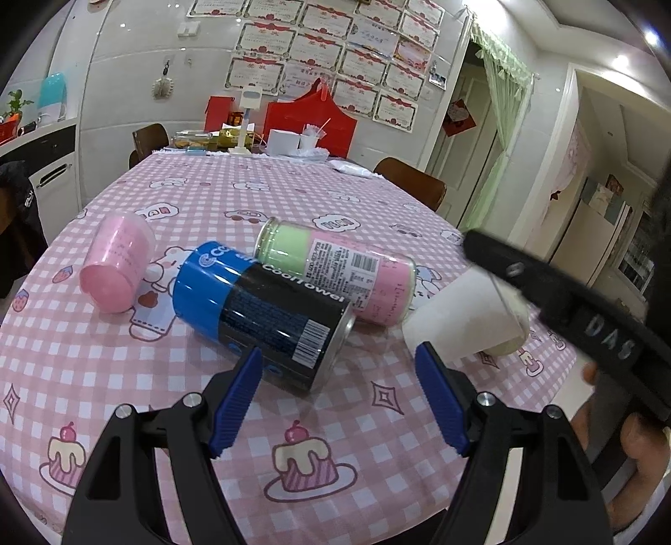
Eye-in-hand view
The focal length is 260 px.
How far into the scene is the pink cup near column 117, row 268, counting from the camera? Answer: 5.4 in
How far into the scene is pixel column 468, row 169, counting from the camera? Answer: 78.2 in
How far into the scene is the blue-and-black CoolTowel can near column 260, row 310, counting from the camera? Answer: 5.4 in
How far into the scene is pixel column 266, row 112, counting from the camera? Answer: 38.0 in
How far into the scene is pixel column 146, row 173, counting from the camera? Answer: 16.4 in
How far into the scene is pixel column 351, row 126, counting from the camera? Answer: 41.5 in
